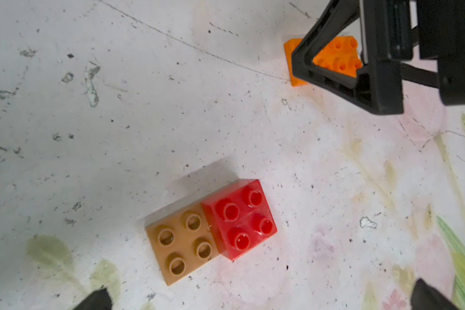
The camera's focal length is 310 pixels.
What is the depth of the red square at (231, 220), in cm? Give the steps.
Real size ~ 3.4 cm
Edges: (211, 229), (268, 207)
Apparent size = sqrt((268 - 211)**2 + (229 - 207)**2) = 61 px
Depth = focal length * real size / apparent size = 310 * 3.4 / 61 = 17.3 cm
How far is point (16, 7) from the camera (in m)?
0.162
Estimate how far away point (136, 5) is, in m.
0.190
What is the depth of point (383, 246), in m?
0.258
